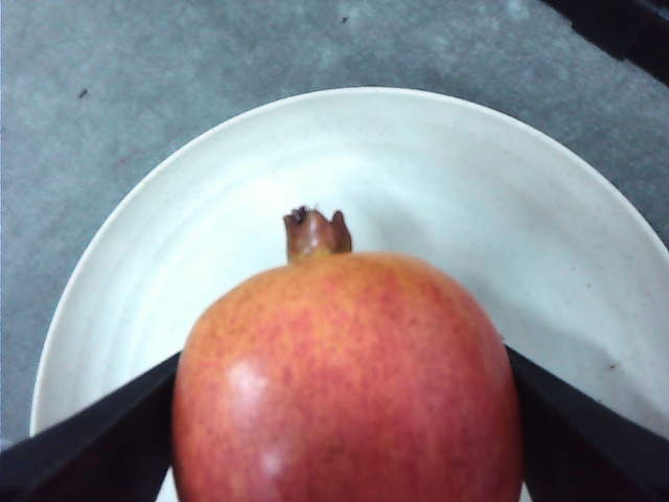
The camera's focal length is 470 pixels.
Question: I'm trying to figure out if the point at (x=135, y=66) or the point at (x=138, y=228) is closer to the camera. Which?
Answer: the point at (x=138, y=228)

Question: The point at (x=223, y=227) is how far from the camera? Round it.
Answer: about 7 inches

Question: what depth is the point at (x=250, y=466) at
Round it.
Answer: about 3 inches

Question: Checking: how far is the point at (x=118, y=78) from my camera right now? Round it.
Answer: about 8 inches

Question: Say whether the point at (x=61, y=126) is located less than 5.2 inches from the camera that shot this. (yes/no)
Answer: no

Question: For this image, determine the depth of the point at (x=59, y=134). Round it.
Answer: about 8 inches

